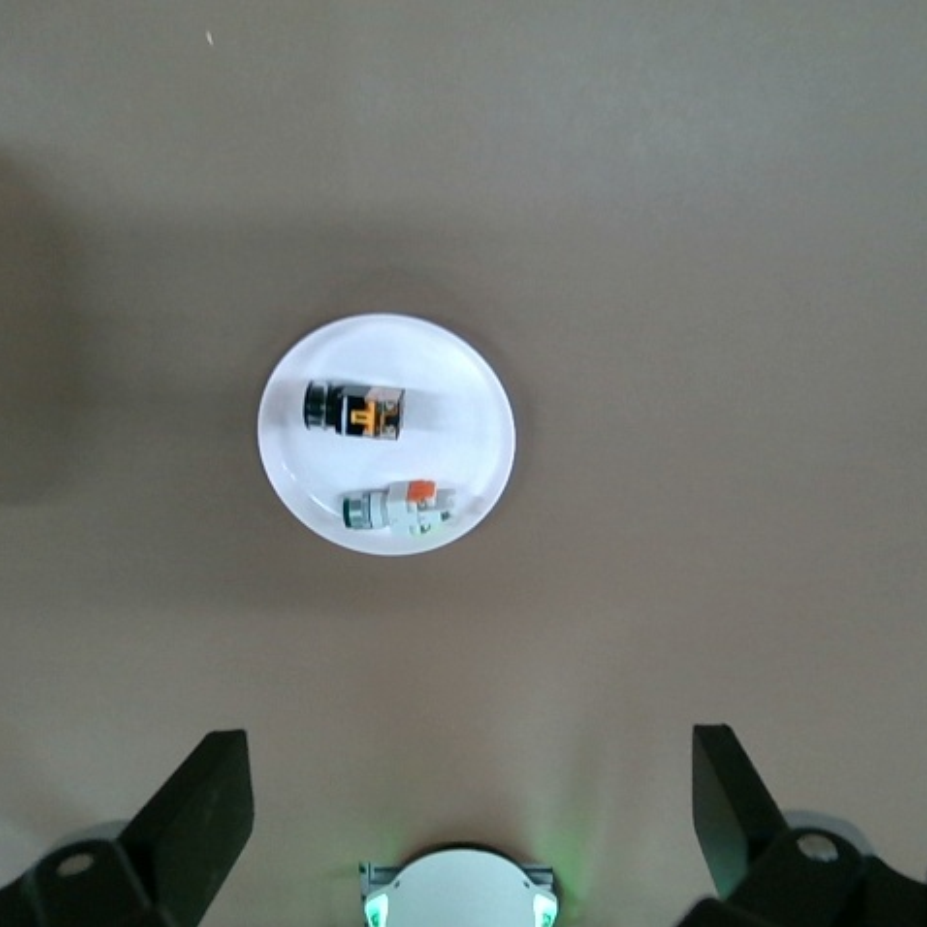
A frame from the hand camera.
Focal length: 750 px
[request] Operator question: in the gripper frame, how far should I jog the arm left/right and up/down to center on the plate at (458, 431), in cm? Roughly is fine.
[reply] Left: 3 centimetres / up: 4 centimetres
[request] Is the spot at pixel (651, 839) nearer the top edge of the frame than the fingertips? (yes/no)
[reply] No
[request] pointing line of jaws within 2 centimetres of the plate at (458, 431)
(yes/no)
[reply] No
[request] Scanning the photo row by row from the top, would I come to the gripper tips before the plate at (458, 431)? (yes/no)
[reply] No
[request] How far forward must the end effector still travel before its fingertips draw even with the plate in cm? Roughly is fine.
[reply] 40 centimetres
